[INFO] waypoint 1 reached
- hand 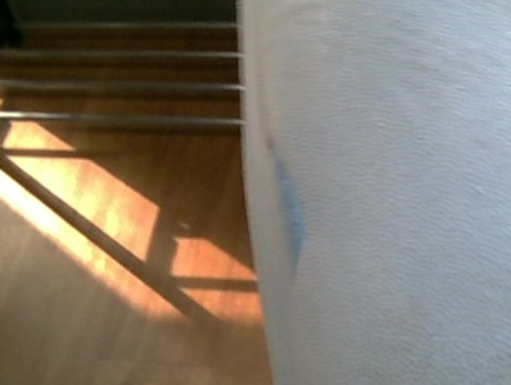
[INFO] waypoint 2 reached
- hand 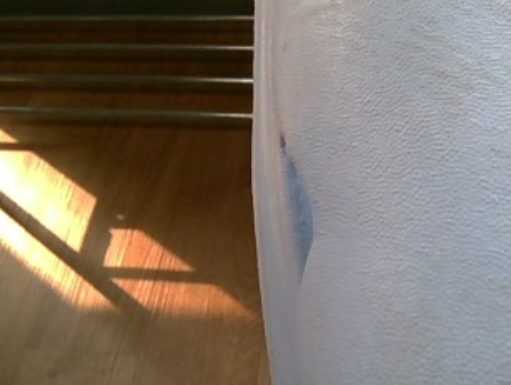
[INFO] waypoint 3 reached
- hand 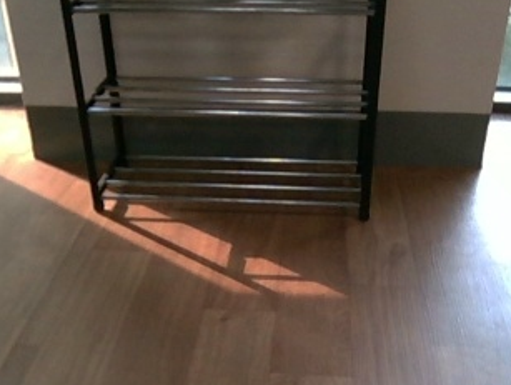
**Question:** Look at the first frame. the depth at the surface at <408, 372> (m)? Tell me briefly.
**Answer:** I'd say 0.067m.

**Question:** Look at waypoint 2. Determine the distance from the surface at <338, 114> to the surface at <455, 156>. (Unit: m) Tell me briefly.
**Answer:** roughly 0.016m

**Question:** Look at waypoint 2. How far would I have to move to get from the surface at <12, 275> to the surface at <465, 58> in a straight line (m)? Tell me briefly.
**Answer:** It's about 0.649m.

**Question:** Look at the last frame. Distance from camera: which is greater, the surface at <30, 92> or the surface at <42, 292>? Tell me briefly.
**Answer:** The surface at <30, 92> is further.

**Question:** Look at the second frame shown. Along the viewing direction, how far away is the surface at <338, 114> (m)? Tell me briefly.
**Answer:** I'd say 0.087m.

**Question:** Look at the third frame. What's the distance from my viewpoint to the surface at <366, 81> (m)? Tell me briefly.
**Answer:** The depth is 1.195m.

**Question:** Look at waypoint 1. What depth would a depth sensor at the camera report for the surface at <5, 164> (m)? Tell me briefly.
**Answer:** Looks like 0.809m.

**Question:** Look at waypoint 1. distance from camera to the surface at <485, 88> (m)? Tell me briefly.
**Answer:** About 0.085m.

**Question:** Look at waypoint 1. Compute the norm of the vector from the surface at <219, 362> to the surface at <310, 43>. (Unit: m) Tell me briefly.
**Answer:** Roughly 0.537m.

